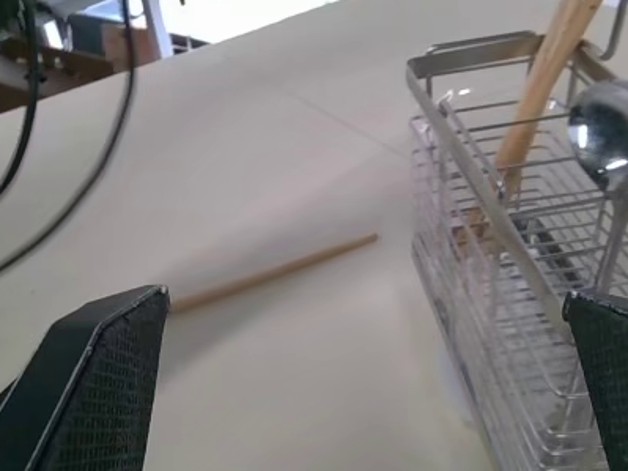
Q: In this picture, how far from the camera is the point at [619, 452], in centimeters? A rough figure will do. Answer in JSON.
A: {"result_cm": 9}
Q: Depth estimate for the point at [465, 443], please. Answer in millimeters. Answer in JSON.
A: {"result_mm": 297}
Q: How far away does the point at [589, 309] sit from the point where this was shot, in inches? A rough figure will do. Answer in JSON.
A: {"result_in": 4}
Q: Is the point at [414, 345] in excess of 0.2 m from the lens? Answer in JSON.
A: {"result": true}
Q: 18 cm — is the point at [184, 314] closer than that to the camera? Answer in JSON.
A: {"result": false}
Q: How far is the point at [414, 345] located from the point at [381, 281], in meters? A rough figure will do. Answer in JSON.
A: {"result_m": 0.06}
